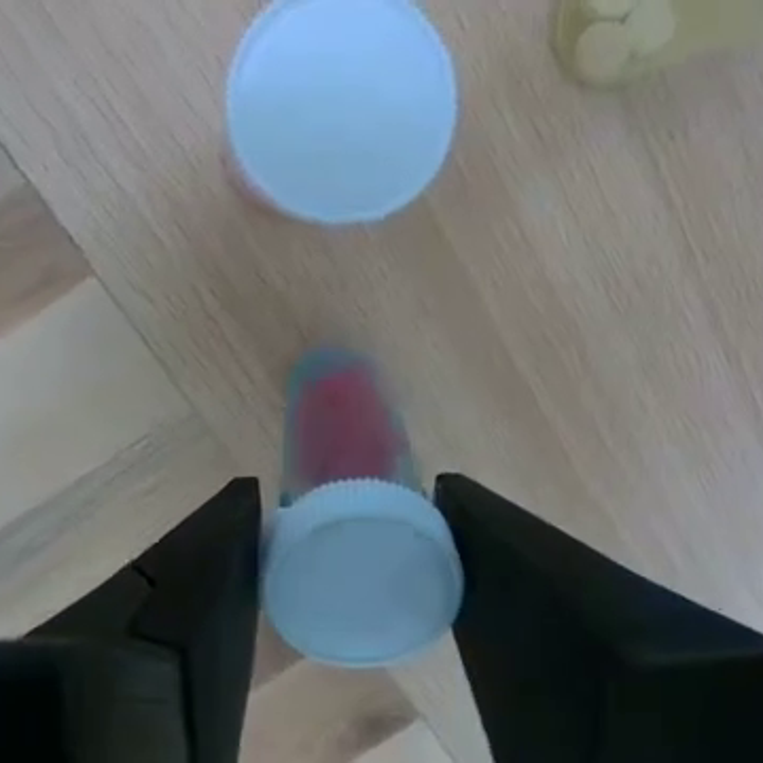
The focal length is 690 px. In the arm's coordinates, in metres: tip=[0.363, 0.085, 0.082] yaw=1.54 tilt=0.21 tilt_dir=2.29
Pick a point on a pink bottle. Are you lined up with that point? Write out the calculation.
Pink bottle: pixel (346, 509)
Going straight down, the gripper lands at: (347, 507)
Gap right in the picture ~ -0.006 m
Gap up in the picture ~ 0.010 m
Picture right, in the arm's axes = (cos(yaw), sin(yaw)) = (cos(1.54), sin(1.54)) = (0.031, 1.000)
Picture up, in the arm's axes = (-sin(yaw), cos(yaw)) = (-1.000, 0.031)
Move = gap right * picture right + gap up * picture up = -0.006 * (0.031, 1.000) + 0.010 * (-1.000, 0.031) = (-0.010, -0.006) m
Goal = tip + move = (0.363, 0.085) + (-0.010, -0.006) = (0.353, 0.079) m
Length of the move = sqrt((-0.010)**2 + (-0.006)**2) = 0.012 m
Lined up (within 0.02 m)? 0.012 < 0.02, so yes
